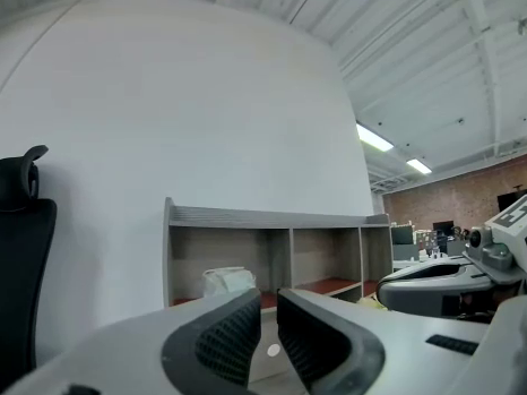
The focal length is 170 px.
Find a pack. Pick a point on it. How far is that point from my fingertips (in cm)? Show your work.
Where the fingertips would meet: at (281, 285), depth ≈ 11.0 cm
Pack: at (227, 281), depth ≈ 38.3 cm
Forward = object depth - fingertip depth = 38.3 - 11.0 = 27.3 cm
Right of the fingertips ≈ -10.8 cm
Down from the fingertips ≈ 12.5 cm
Straight-line distance = √(forward² + right² + down²) = √(27.3² + (-10.8)² + 12.5²) = 31.9 cm
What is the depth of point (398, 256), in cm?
215.6
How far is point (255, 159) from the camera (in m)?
0.592
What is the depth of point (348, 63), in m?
1.396
